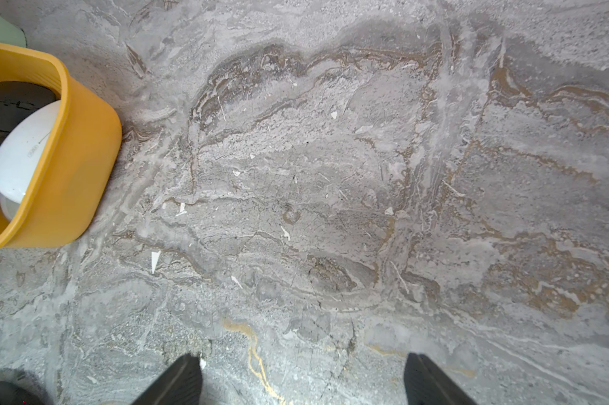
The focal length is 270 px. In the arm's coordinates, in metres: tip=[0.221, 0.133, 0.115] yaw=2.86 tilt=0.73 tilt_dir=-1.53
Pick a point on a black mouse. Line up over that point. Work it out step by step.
Black mouse: at (11, 101)
Where the gripper would land: (347, 323)
Gap right in the picture ≈ -0.343 m
Gap up in the picture ≈ 0.201 m
Picture right, in the arm's axes = (cos(yaw), sin(yaw)) = (cos(2.86), sin(2.86)) = (-0.961, 0.278)
Picture up, in the arm's axes = (-sin(yaw), cos(yaw)) = (-0.278, -0.961)
Move = gap right * picture right + gap up * picture up = -0.343 * (-0.961, 0.278) + 0.201 * (-0.278, -0.961) = (0.274, -0.289) m
New position = tip + move = (0.221, 0.133) + (0.274, -0.289) = (0.495, -0.156) m
Length of the move = sqrt(0.274^2 + (-0.289)^2) = 0.398 m
Lined up before moving (within 0.02 m)? 0.398 >= 0.02, so no
